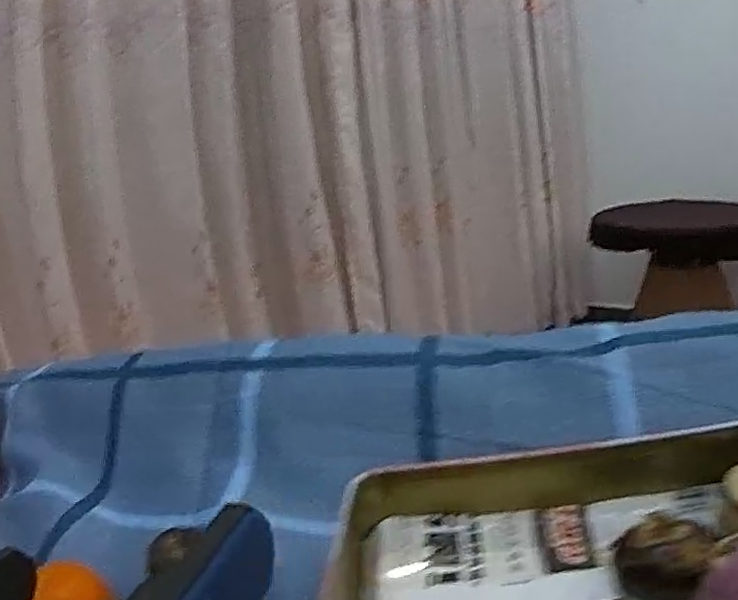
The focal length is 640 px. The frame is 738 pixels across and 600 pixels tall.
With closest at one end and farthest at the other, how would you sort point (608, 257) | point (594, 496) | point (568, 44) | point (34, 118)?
1. point (594, 496)
2. point (34, 118)
3. point (568, 44)
4. point (608, 257)

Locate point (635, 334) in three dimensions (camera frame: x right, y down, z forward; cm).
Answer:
(14.8, 1.9, 33.6)

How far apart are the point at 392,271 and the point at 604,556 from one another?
1.511 m

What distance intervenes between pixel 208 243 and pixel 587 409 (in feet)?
3.670

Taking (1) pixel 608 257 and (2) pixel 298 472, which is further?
(1) pixel 608 257

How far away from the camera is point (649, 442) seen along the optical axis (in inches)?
9.92

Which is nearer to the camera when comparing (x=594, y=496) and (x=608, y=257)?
(x=594, y=496)

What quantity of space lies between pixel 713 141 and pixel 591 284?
2.648ft

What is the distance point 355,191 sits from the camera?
158.0 cm

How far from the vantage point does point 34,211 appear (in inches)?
40.25

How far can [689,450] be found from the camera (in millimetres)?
252

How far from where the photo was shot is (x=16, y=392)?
426mm

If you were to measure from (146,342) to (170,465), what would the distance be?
3.188 feet

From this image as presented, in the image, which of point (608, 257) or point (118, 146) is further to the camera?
point (608, 257)

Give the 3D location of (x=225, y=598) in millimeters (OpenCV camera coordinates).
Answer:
(-26, 47, 95)

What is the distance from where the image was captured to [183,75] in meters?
1.224

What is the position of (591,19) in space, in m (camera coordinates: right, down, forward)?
(0.852, -1.168, 2.328)

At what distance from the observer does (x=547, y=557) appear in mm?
250

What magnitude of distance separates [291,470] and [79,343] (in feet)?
3.027

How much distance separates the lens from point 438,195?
188.9cm

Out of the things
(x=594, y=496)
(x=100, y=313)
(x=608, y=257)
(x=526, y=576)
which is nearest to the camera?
(x=526, y=576)

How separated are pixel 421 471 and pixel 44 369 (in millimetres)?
340

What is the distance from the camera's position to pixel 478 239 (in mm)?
2072
